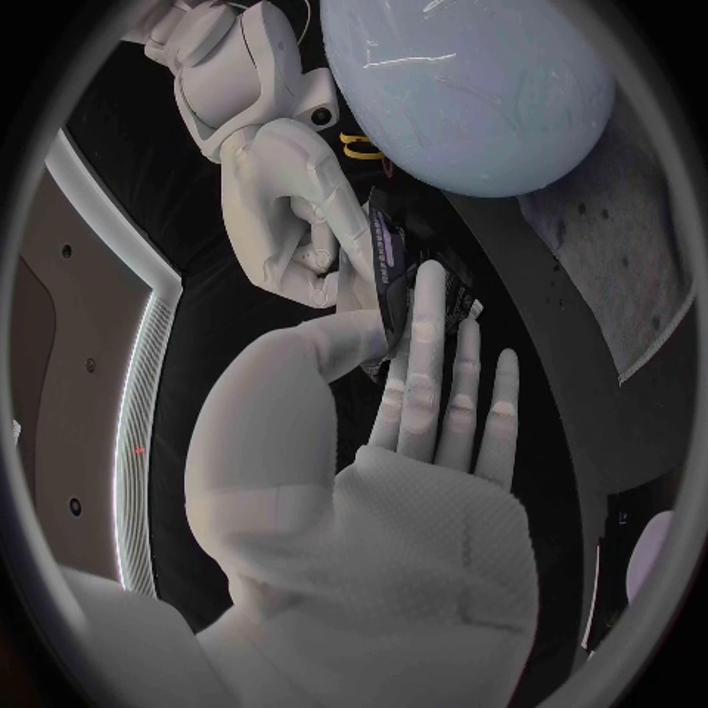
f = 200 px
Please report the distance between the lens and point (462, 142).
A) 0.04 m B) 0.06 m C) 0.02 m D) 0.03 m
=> B
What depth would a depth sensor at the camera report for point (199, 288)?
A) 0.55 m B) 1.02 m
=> B
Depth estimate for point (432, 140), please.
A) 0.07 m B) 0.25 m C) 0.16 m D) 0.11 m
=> A
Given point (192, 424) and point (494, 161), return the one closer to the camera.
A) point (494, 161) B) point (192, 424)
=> A
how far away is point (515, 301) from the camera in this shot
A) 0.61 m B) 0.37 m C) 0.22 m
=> C
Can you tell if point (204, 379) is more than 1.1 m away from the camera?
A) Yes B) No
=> B
